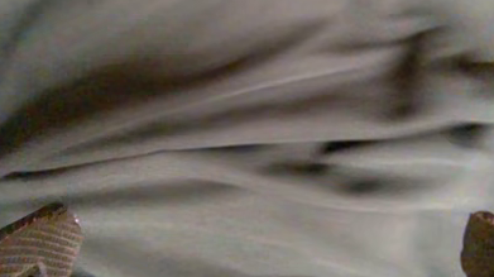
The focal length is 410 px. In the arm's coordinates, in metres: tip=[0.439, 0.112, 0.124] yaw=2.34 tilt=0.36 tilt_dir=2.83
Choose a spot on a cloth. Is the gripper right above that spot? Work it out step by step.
Cloth: pixel (188, 34)
Going straight down, the gripper lands at: (191, 78)
Offset right in the image: about 0.000 m
Offset up in the image: about 0.023 m
Image right, in the arm's axes = (cos(yaw), sin(yaw)) = (cos(2.34), sin(2.34)) = (-0.696, 0.718)
Image up, in the arm's axes = (-sin(yaw), cos(yaw)) = (-0.718, -0.696)
Move = offset right * image right + offset up * image up = 0.000 * (-0.696, 0.718) + 0.023 * (-0.718, -0.696) = (-0.017, -0.016) m
Target = tip + move = (0.439, 0.112) + (-0.017, -0.016) = (0.422, 0.096) m
Length of the move = sqrt((-0.017)^2 + (-0.016)^2) = 0.023 m
Lined up (within 0.02 m)? 0.023 >= 0.02, so no
